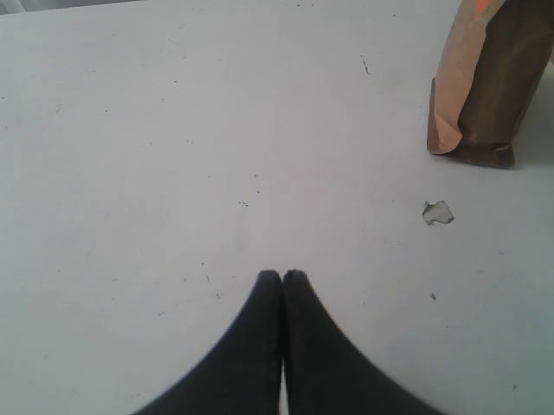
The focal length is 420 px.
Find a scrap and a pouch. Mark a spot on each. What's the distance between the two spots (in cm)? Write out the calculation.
Scrap: pixel (437, 212), depth ≈ 29.8 cm
Pouch: pixel (485, 86), depth ≈ 29.5 cm
Difference across the image ≈ 9.2 cm
Depth difference = 29.8 - 29.5 = 0.3 cm
Total distance = √(difference across the image² + depth difference²) = √(9.2² + 0.3²) = 9.2 cm
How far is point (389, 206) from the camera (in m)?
0.305
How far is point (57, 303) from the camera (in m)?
0.268
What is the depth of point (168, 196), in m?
0.331
